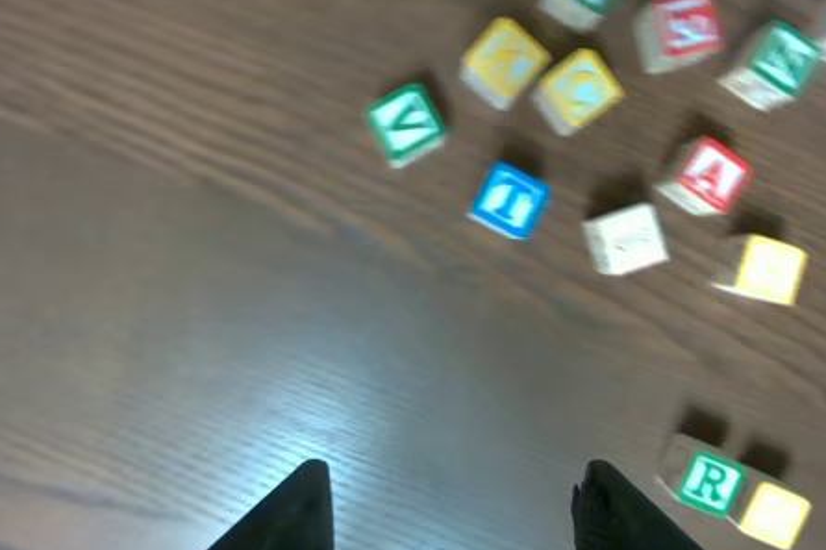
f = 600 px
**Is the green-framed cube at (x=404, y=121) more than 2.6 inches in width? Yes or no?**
no

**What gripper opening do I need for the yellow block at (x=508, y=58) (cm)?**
~3 centimetres

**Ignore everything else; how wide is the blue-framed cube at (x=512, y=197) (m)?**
~0.03 metres

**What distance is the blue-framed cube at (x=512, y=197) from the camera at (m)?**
~0.30 metres

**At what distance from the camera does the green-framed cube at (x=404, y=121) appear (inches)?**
~12 inches

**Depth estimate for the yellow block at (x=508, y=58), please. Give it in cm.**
~30 centimetres

